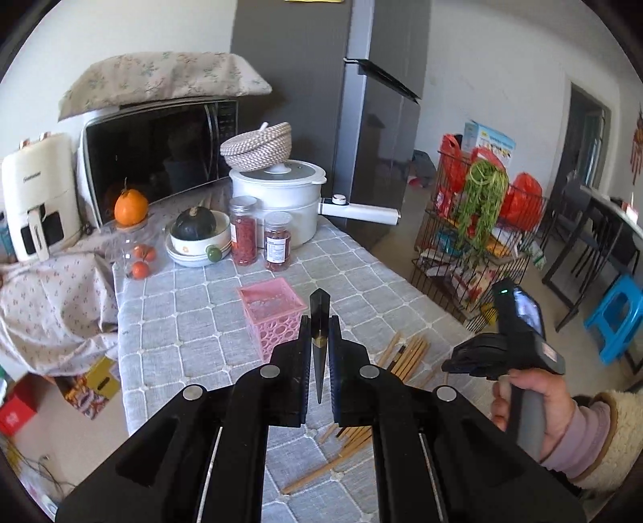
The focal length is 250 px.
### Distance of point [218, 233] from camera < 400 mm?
no

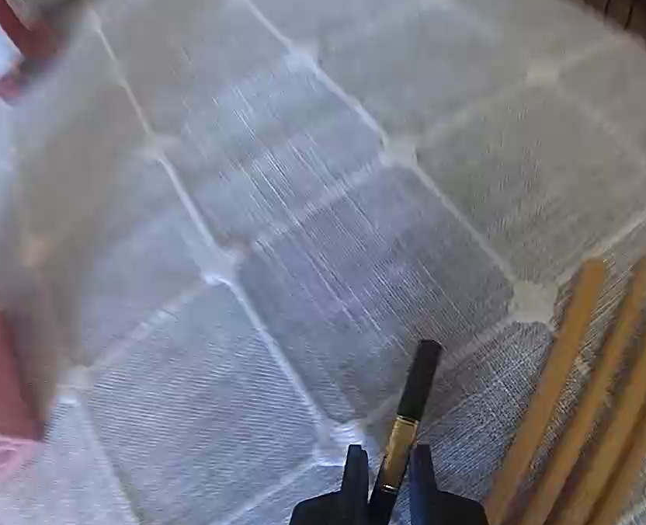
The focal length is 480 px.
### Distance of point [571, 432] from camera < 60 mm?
no

